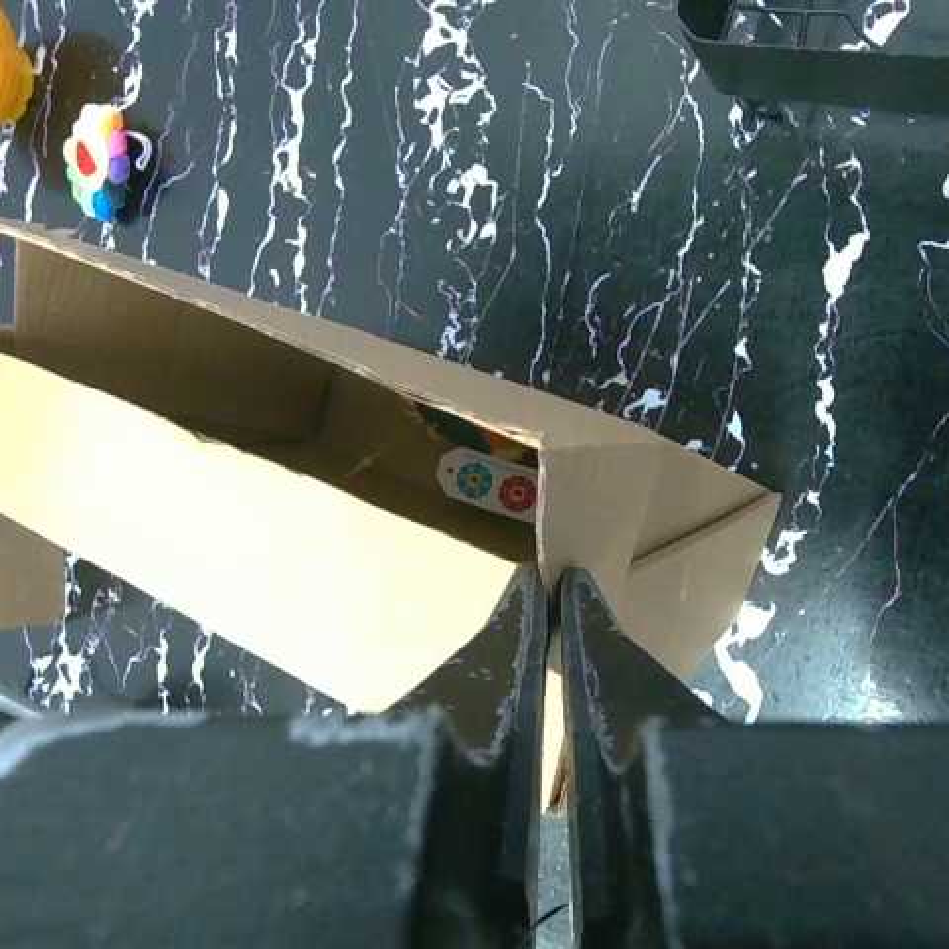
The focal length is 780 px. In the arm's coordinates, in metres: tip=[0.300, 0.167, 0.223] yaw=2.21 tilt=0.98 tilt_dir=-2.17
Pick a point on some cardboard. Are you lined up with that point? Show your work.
Cardboard: pixel (222, 445)
Spot straight below the gripper: (644, 565)
Offset right in the picture ≈ -0.111 m
Offset up in the picture ≈ 0.033 m
Picture right, in the arm's axes = (cos(yaw), sin(yaw)) = (cos(2.21), sin(2.21)) = (-0.597, 0.803)
Picture up, in the arm's axes = (-sin(yaw), cos(yaw)) = (-0.803, -0.597)
Move = offset right · picture right + offset up · picture up = -0.111 · (-0.597, 0.803) + 0.033 · (-0.803, -0.597) = (0.040, -0.109) m
Target = tip + move = (0.300, 0.167) + (0.040, -0.109) = (0.340, 0.058) m
Length of the move = √(0.040² + (-0.109)²) = 0.116 m
Lined up (within 0.02 m)? 0.116 ≥ 0.02, so no
